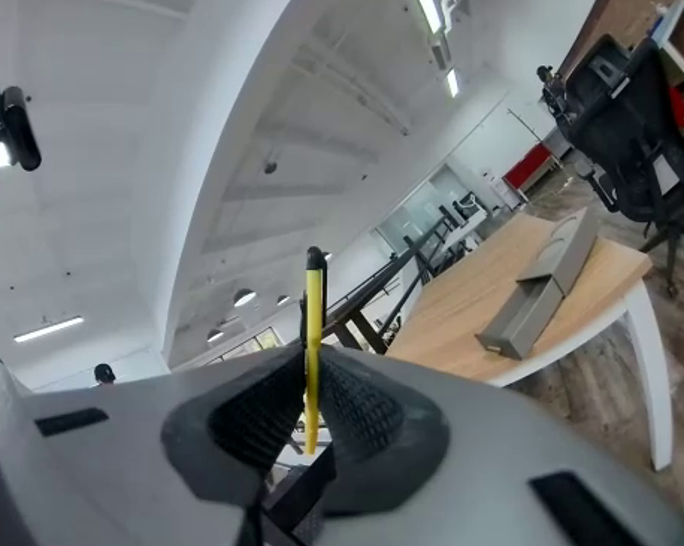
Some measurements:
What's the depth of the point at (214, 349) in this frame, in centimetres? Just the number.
701.9
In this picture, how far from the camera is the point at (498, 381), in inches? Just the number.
15.8
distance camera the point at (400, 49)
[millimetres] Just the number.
2627
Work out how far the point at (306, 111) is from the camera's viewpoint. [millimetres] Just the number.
2884
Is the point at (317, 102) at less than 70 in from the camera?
no
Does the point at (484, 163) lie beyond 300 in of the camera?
no
